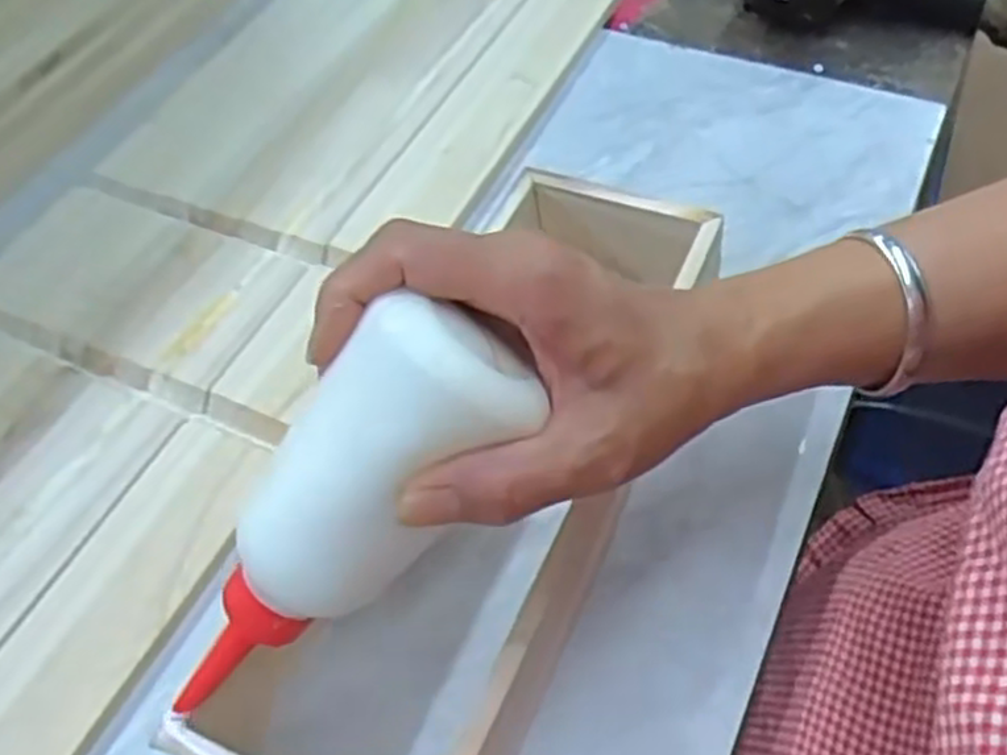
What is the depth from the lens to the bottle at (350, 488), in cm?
26.8
